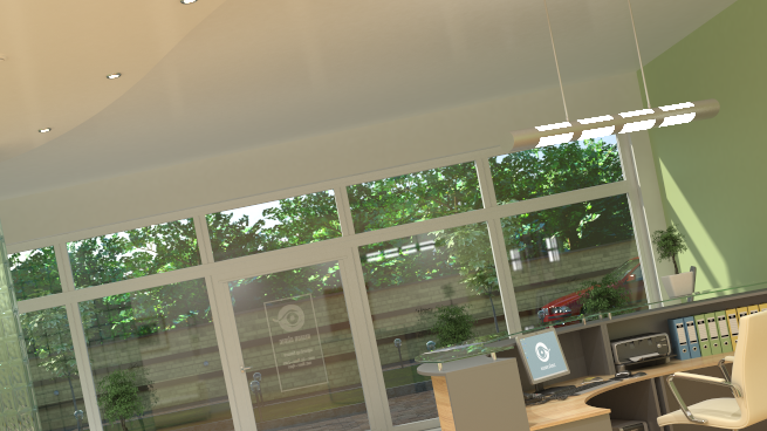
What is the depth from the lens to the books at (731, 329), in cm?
712.4
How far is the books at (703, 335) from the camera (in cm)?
719.3
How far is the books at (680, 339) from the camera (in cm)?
721.6
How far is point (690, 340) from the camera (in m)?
7.17
